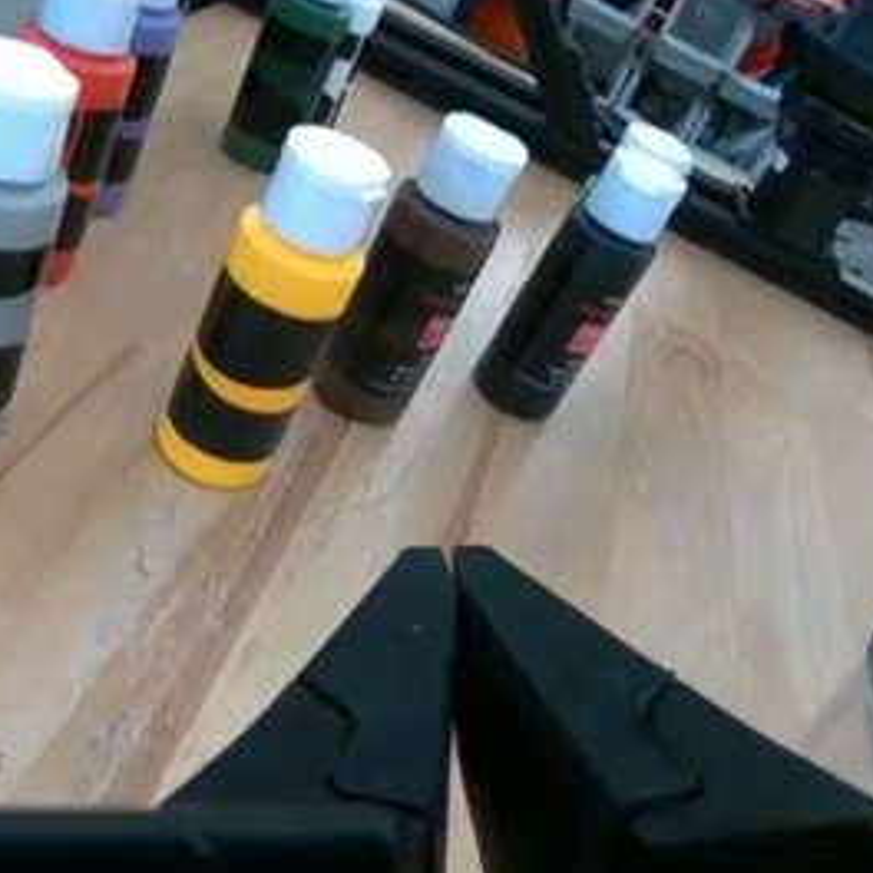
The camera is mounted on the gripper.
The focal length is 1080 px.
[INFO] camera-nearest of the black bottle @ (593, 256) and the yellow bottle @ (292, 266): the yellow bottle
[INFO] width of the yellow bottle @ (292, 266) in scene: 2.9 cm
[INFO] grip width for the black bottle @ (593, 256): 3.2 cm
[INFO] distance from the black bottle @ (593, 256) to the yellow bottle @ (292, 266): 13.5 cm
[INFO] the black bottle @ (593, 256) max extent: 9.8 cm
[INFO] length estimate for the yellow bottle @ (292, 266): 10.0 cm
